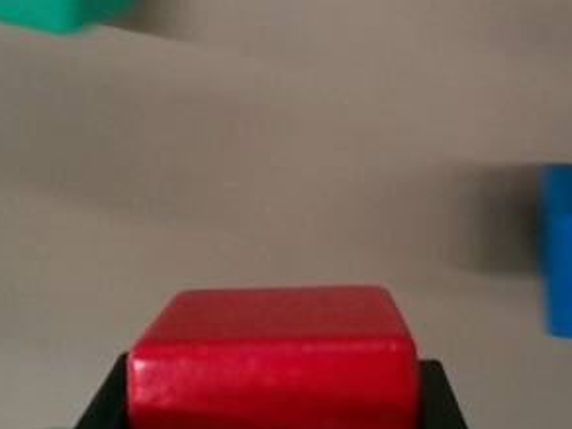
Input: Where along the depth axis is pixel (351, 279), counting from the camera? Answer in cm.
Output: 33.8 centimetres
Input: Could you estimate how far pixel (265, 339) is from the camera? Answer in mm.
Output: 144 millimetres
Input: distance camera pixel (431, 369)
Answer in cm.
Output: 15.1 centimetres
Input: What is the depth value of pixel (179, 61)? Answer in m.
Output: 0.313 metres
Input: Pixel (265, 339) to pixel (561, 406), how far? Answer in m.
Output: 0.242 metres
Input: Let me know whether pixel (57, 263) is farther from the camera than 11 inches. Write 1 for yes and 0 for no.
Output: 1
